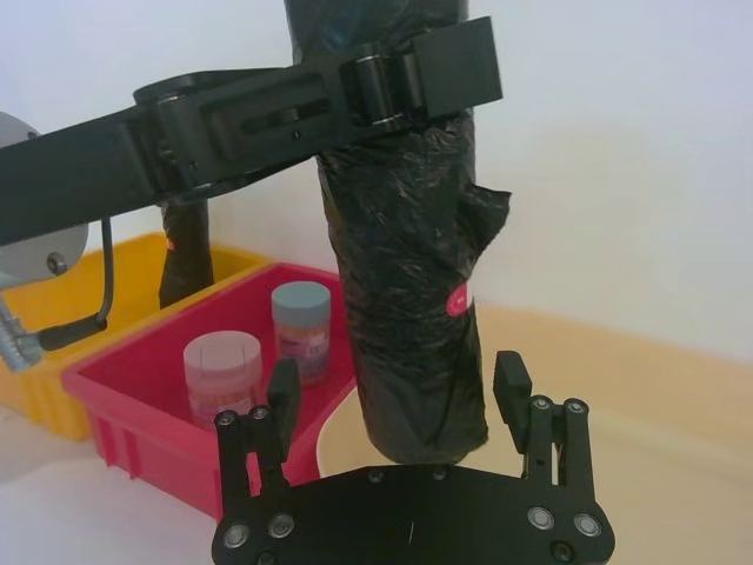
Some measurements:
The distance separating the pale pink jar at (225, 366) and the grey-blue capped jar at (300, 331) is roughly 3.7 inches.
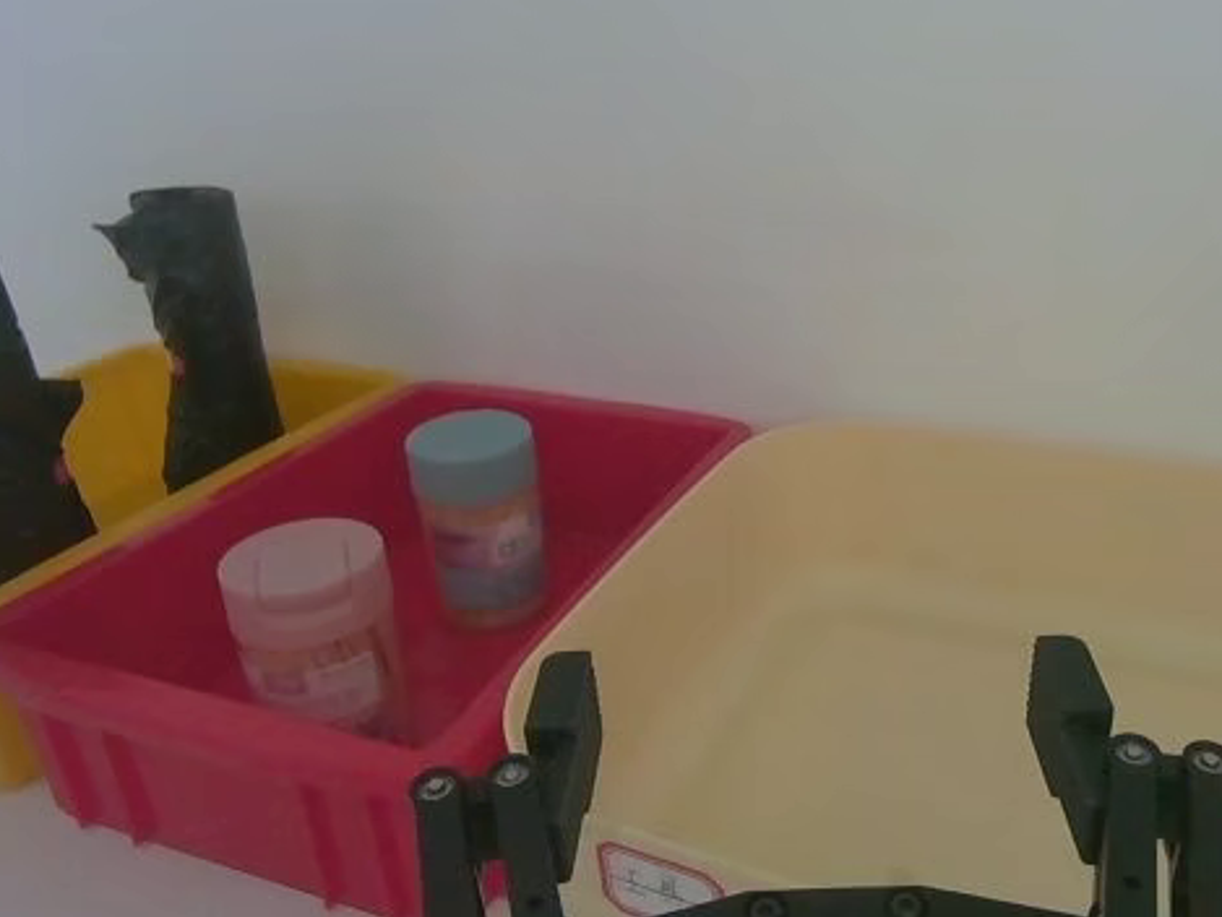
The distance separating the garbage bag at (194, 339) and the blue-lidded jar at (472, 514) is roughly 6.6 inches.
